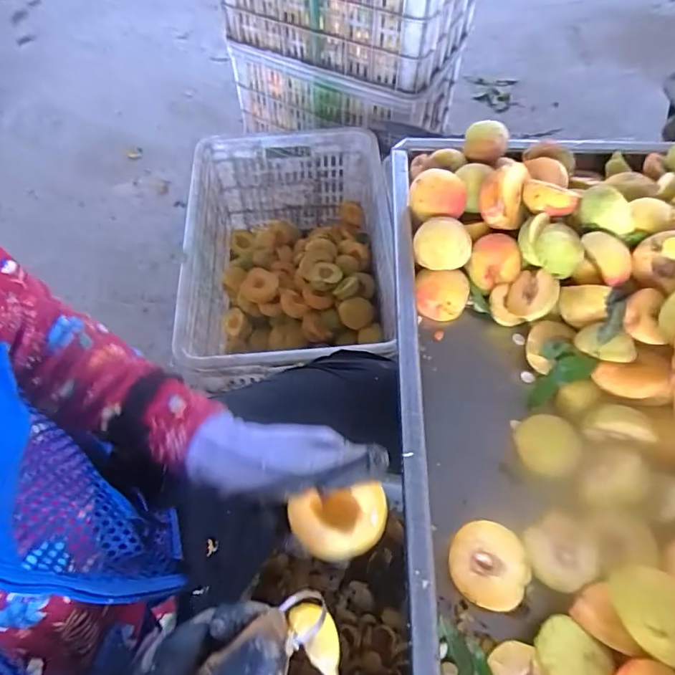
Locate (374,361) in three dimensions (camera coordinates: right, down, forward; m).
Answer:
(0.047, 0.030, 0.616)

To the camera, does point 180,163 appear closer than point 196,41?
Yes

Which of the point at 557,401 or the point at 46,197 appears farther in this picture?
the point at 46,197

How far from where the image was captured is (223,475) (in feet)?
1.147

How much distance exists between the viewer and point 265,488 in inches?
13.65

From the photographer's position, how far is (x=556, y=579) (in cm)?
41.2

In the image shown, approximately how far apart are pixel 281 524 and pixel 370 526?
0.066m

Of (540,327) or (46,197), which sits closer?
(540,327)

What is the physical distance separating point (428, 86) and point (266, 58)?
0.385m

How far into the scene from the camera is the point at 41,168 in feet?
4.269

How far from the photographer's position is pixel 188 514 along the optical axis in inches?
19.15

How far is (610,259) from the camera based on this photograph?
49.5 cm

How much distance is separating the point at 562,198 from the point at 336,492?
401 mm

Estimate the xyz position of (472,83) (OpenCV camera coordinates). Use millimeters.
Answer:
(416, -783, 1500)

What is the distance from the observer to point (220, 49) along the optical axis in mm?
1622

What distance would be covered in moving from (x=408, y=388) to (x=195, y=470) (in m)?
0.224

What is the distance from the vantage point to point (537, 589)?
442 mm

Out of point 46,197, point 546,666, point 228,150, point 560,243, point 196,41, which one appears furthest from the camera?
point 196,41

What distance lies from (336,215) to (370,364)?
2.099 ft

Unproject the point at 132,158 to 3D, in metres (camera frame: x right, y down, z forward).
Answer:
(-0.563, -0.492, 1.334)

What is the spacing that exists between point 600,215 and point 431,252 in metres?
0.179

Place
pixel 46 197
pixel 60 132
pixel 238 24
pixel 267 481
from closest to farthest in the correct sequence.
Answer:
1. pixel 267 481
2. pixel 238 24
3. pixel 46 197
4. pixel 60 132

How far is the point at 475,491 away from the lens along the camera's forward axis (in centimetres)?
48.2
